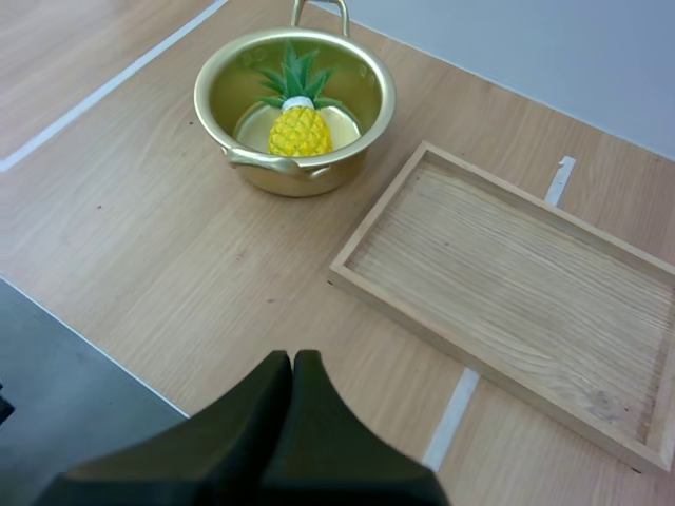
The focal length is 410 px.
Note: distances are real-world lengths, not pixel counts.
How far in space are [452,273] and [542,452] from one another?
143 millimetres

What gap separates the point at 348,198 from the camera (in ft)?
1.23

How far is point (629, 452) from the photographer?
10.52 inches

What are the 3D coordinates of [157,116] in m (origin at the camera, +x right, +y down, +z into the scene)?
(-0.184, -0.142, 0.410)

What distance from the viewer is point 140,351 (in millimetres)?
302

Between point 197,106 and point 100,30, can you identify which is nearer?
point 197,106

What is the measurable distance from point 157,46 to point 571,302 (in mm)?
497

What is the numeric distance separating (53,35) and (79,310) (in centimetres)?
34.7

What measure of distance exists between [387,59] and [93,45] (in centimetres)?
33.1

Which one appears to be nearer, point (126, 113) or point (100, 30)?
point (126, 113)

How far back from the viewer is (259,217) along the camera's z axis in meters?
0.36

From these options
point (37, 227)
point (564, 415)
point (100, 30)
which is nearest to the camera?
point (564, 415)

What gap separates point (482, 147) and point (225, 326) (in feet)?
0.99

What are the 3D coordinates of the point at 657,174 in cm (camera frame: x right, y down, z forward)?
(31.8, -8.3, 40.5)

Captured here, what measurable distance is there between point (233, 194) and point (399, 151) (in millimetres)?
165

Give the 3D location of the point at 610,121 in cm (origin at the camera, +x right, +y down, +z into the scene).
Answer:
(28.1, -14.1, 42.1)

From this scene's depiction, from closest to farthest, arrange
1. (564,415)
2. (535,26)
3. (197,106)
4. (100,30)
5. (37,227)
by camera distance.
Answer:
(564,415) < (197,106) < (37,227) < (535,26) < (100,30)

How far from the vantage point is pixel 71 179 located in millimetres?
369

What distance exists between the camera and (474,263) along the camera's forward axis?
34.0 centimetres

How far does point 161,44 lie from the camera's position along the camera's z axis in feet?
1.51

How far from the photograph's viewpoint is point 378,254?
34.0 centimetres

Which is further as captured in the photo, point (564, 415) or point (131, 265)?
point (131, 265)

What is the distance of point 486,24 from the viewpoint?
414mm
